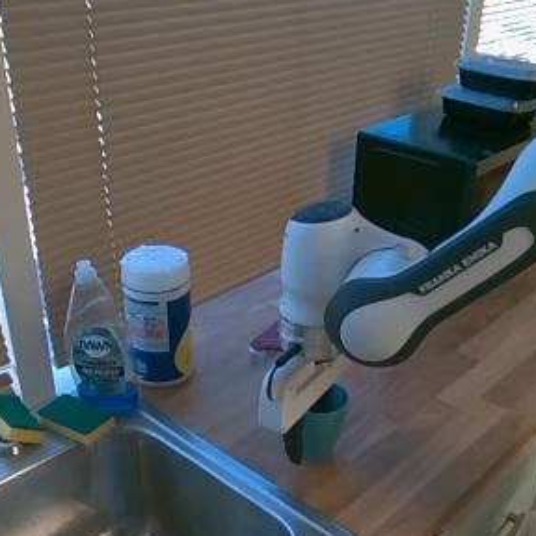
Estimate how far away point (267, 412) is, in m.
0.897
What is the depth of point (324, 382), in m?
0.963
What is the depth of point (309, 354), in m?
0.897
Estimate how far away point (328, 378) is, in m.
0.970
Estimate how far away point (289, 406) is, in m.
0.893
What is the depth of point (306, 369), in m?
0.901
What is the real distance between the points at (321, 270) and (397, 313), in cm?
12.6
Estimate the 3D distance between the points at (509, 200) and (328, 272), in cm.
21.5
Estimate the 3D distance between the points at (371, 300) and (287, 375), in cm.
17.2
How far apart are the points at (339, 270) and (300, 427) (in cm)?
22.6
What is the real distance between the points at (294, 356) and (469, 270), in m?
0.256
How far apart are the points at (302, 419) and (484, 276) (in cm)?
33.3
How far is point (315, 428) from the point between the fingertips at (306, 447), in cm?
3.1
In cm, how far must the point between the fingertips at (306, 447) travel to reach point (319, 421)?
4.0
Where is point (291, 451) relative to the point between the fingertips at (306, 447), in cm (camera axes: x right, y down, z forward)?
-2.4, -0.1, -3.8
